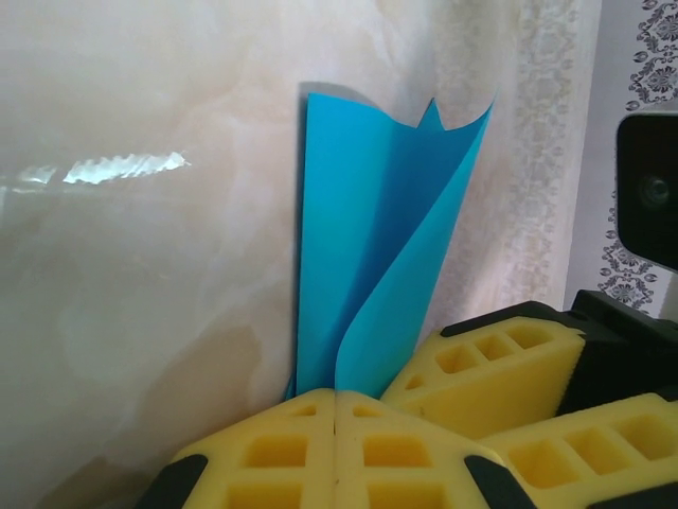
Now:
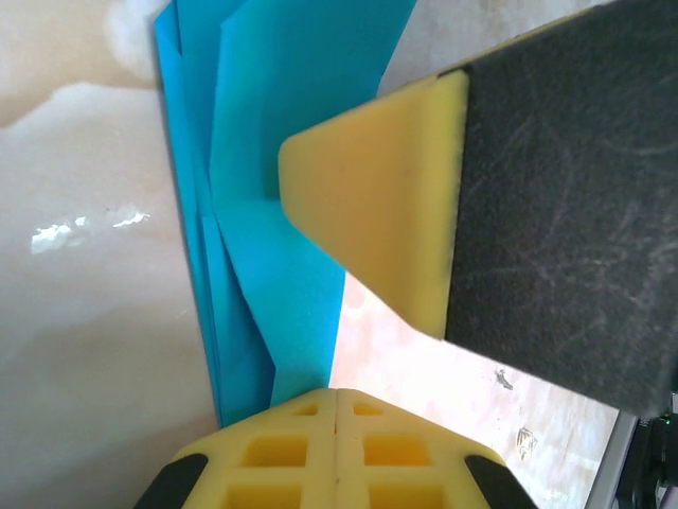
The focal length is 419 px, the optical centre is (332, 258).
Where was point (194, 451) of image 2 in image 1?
on the gripper
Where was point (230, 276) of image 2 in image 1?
moved
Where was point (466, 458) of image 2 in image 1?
on the gripper
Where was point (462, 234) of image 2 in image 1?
moved
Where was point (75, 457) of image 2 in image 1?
out of view
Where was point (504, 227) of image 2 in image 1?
out of view
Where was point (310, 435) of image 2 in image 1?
on the gripper
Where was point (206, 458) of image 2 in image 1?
on the gripper
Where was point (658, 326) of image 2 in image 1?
out of view
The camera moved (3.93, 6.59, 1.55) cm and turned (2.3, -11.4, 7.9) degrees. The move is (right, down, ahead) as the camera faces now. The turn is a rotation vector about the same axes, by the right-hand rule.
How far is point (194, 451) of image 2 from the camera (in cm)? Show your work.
Same point in image 1: it moves with the camera, so can't triangulate
Depth ≈ 6.5 cm
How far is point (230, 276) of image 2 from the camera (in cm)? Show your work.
Same point in image 1: it moved, so can't triangulate
Depth ≈ 8.0 cm
